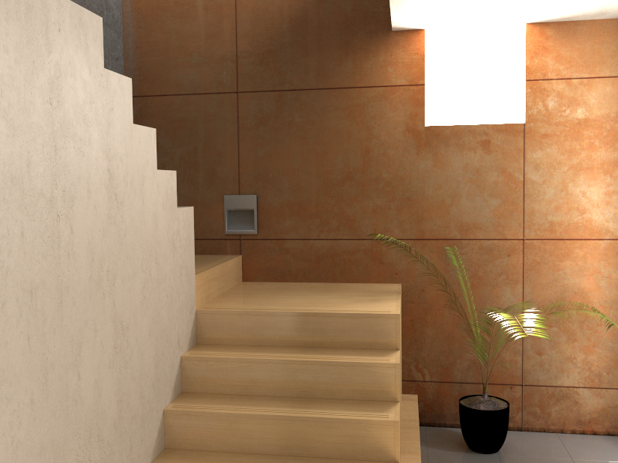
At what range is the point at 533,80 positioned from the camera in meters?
4.09

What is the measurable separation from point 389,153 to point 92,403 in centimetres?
256

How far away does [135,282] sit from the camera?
105 inches

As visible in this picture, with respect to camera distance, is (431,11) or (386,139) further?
(386,139)

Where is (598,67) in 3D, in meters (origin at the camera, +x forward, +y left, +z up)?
(4.03, -1.73, 0.98)

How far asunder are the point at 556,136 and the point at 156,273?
102 inches

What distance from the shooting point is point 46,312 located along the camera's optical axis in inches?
78.7

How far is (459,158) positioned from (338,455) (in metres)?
2.09

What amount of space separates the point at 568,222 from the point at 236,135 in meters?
2.16

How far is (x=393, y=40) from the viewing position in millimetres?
4189

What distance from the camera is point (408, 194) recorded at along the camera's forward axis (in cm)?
424

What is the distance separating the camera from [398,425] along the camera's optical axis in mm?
2838

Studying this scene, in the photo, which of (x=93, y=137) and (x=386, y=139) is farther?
(x=386, y=139)

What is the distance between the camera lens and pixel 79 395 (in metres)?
2.21

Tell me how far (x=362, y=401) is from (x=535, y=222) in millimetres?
1768

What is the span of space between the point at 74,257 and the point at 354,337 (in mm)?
1606

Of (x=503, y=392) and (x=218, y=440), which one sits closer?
(x=218, y=440)

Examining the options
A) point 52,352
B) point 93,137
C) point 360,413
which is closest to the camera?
point 52,352

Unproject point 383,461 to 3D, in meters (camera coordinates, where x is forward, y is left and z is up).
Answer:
(2.86, -0.32, -0.98)

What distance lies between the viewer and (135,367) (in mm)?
2670

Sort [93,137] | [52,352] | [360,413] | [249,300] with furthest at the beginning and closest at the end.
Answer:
[249,300] > [360,413] > [93,137] > [52,352]

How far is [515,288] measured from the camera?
13.8 feet

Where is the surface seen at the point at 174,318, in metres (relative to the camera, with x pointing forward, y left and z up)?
(3.13, 0.64, -0.41)
